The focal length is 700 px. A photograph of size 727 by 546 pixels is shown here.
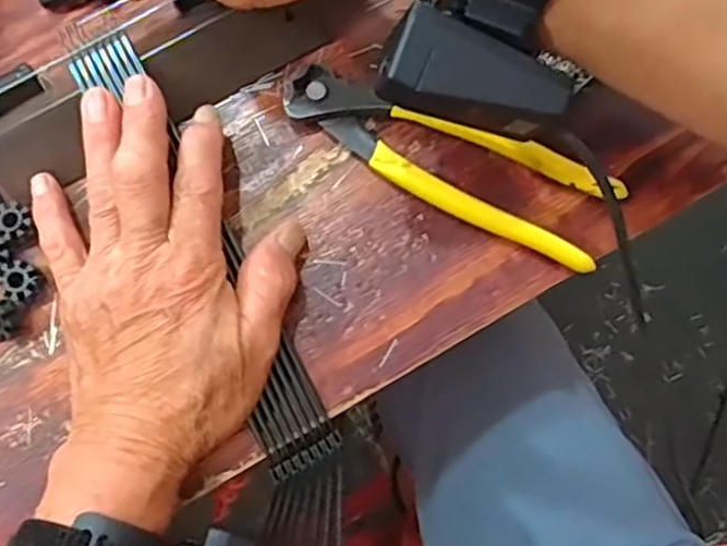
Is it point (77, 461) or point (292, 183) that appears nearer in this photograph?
point (77, 461)

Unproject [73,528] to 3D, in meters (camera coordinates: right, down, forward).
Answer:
(-0.106, 0.093, 0.256)

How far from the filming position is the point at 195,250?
0.296 m

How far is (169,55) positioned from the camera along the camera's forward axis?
0.335 meters

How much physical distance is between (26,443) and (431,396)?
0.808ft

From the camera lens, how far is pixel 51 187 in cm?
32.9

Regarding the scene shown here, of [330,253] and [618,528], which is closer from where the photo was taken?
[330,253]

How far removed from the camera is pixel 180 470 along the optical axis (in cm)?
28.8

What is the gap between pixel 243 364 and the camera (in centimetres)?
29.4

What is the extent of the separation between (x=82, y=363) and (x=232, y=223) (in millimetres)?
94

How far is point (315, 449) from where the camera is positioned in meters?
0.321

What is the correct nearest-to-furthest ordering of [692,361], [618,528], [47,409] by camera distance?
[47,409], [618,528], [692,361]

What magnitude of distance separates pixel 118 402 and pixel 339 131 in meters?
0.161

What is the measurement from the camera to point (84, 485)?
270 millimetres

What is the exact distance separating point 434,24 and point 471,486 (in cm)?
31.1

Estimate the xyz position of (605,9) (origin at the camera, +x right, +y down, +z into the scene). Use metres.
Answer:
(0.085, -0.093, 0.248)

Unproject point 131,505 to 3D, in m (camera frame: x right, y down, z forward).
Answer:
(-0.089, 0.089, 0.268)

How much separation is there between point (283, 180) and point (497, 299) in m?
0.119

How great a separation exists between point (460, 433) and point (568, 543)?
0.094 metres

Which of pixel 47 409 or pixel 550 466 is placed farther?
pixel 550 466

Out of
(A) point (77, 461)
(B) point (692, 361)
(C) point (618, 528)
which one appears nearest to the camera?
(A) point (77, 461)

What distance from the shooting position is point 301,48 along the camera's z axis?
1.160ft

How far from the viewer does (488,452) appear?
45.5 centimetres
